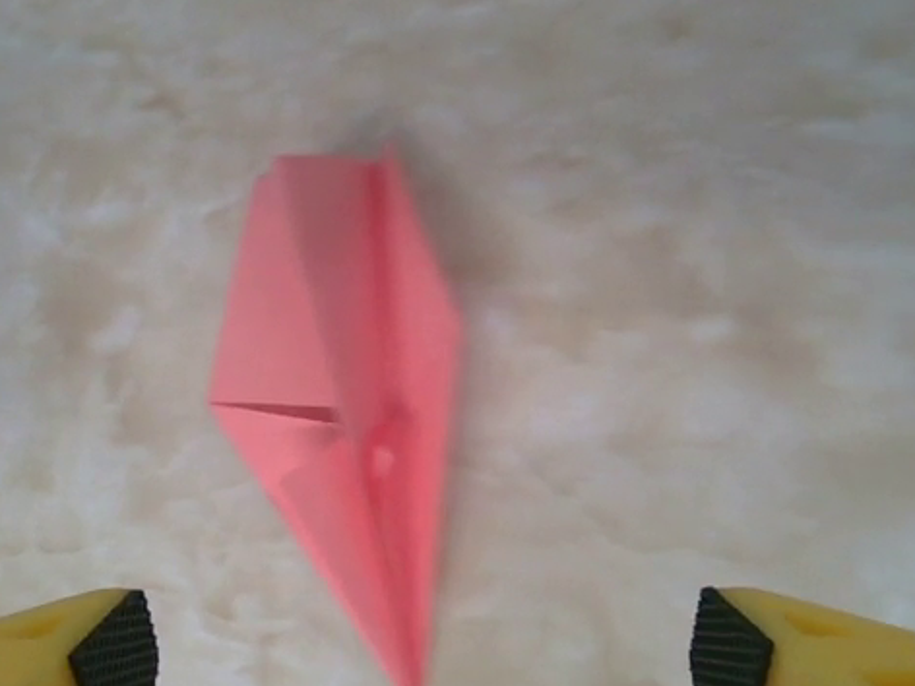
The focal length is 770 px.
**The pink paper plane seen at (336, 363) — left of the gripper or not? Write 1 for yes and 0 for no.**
1

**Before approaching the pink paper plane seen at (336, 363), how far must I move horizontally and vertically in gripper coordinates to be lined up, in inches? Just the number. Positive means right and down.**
-1.2, 2.1

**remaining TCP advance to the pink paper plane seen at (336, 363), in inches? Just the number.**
6.8

